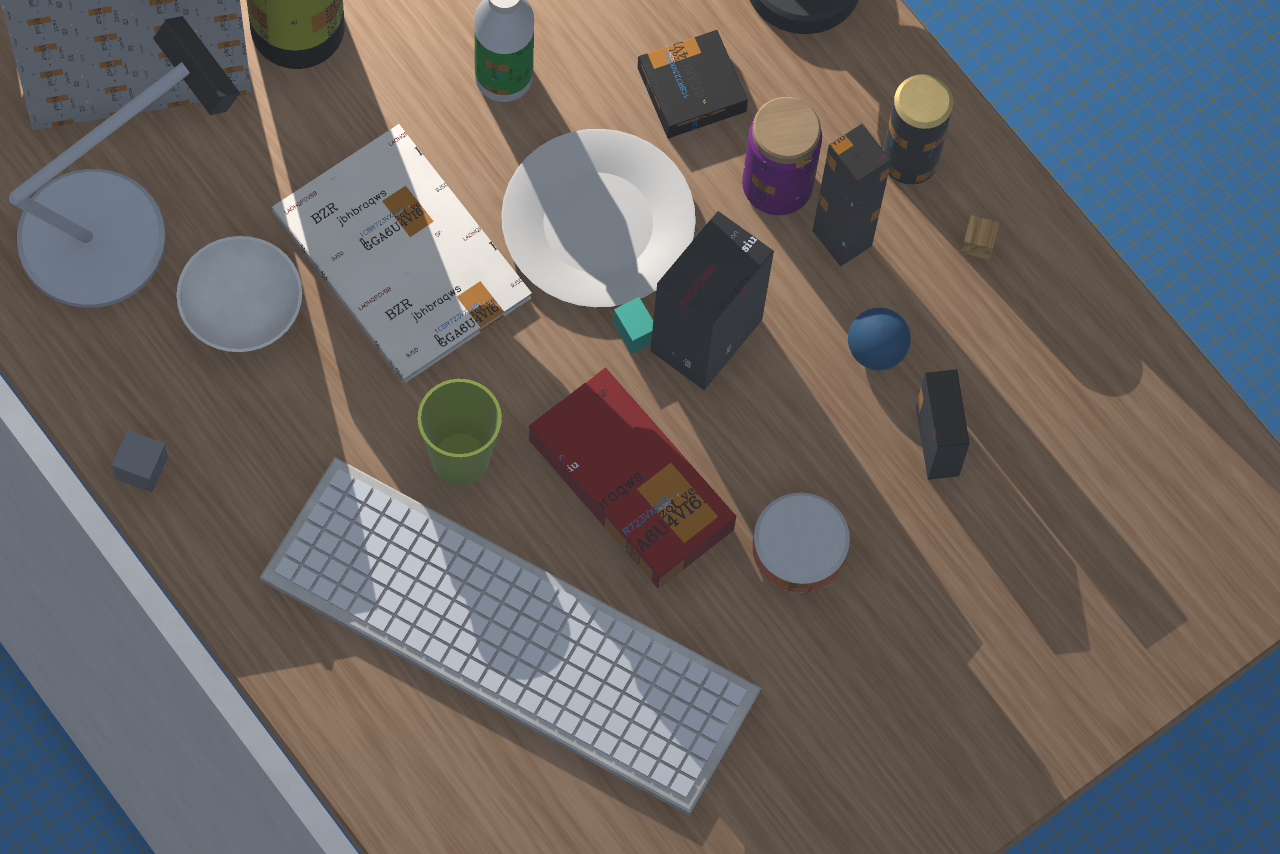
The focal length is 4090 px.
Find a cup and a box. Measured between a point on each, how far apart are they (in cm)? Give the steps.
Cup: pixel (459, 429), depth ≈ 366.4 cm
Box: pixel (851, 194), depth ≈ 359.9 cm
Offset in the image plane ≈ 40.5 cm
Depth offset = 366.4 - 359.9 = 6.5 cm
Distance = √(offset in the image plane² + depth offset²) = √(40.5² + 6.5²) = 41.0 cm
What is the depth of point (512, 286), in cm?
371.3
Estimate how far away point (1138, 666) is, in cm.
362.2
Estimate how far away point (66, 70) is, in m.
3.662
